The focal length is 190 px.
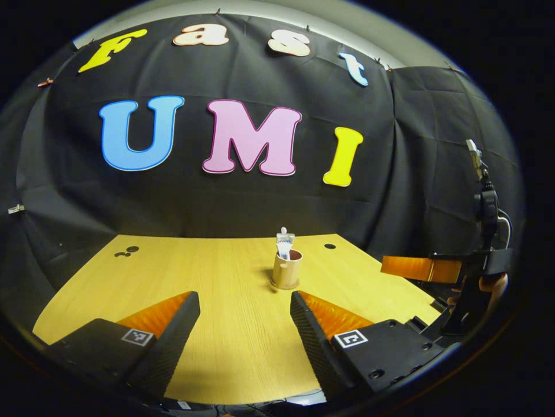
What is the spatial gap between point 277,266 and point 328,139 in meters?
0.574

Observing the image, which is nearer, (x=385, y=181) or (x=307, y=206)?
(x=307, y=206)

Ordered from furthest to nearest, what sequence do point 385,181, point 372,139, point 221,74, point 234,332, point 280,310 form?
point 385,181
point 372,139
point 221,74
point 280,310
point 234,332

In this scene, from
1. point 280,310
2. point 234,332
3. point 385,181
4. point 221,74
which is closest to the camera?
point 234,332

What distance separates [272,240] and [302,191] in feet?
0.846

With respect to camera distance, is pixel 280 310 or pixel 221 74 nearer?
pixel 280 310

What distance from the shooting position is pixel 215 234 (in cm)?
69.5

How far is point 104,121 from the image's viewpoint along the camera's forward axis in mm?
364

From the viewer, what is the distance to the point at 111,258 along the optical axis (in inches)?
15.70

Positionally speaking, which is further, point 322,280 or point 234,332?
point 322,280

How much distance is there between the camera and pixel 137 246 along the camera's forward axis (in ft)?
1.697

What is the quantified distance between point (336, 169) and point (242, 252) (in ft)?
1.744

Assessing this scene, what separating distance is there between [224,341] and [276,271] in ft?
0.832

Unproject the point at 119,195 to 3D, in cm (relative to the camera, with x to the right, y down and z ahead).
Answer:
(-57.4, -6.1, 49.7)

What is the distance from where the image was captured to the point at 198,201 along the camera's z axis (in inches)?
24.47

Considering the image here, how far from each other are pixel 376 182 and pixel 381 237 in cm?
33.8

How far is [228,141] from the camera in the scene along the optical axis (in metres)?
0.574

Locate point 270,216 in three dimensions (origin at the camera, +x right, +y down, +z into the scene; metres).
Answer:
(-0.028, 0.038, 0.736)

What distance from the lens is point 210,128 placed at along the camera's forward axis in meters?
0.538

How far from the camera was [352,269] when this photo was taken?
22.69 inches

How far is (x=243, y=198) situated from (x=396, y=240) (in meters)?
0.857

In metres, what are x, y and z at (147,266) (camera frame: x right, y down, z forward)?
(-0.380, 0.199, 0.427)

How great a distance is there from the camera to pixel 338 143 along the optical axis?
2.312ft
